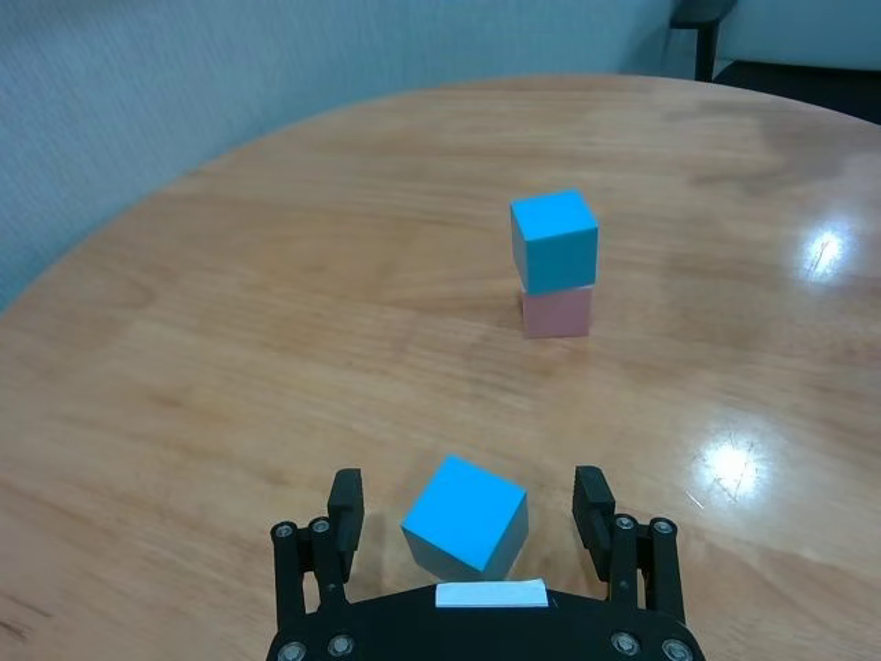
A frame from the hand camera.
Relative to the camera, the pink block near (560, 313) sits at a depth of 24.5 cm.
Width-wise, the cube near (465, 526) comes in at 3.8 cm.
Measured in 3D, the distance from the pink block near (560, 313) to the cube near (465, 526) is 11.5 cm.
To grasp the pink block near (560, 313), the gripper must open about 3.1 cm.
